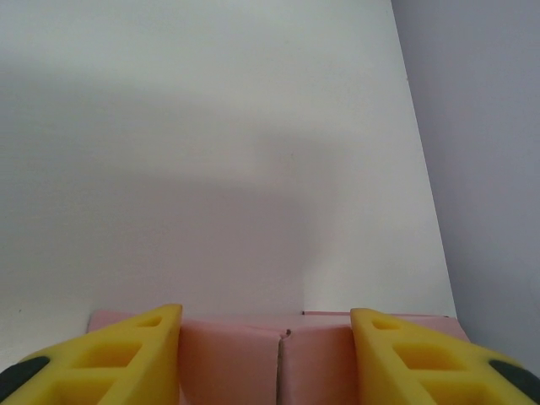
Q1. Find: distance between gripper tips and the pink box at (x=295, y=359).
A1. 20 mm

